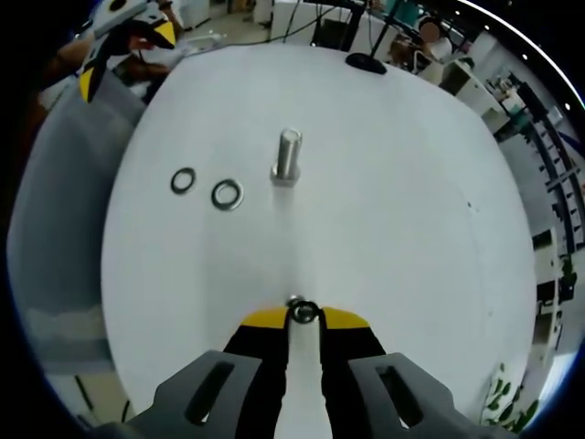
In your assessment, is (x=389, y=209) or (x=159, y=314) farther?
(x=389, y=209)

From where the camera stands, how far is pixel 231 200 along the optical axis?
7.67 inches

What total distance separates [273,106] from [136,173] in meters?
0.220

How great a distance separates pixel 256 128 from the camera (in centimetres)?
23.1

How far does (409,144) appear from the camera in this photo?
0.272 metres

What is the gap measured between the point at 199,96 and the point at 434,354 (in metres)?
0.532

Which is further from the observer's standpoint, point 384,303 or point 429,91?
point 429,91

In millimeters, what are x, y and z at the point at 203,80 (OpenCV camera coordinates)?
(-183, -271, 258)

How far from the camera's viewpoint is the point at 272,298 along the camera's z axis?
172 mm

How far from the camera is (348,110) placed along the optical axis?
27.2cm

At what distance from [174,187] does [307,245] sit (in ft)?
0.545

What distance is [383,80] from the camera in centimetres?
34.7

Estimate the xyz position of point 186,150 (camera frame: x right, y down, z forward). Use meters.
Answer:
(-0.146, -0.094, 0.206)

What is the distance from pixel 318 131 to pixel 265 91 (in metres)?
0.123

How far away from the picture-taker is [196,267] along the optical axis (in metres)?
0.169

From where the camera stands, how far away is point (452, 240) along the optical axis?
228mm

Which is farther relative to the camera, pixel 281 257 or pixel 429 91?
pixel 429 91

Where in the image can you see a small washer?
(302, 312)
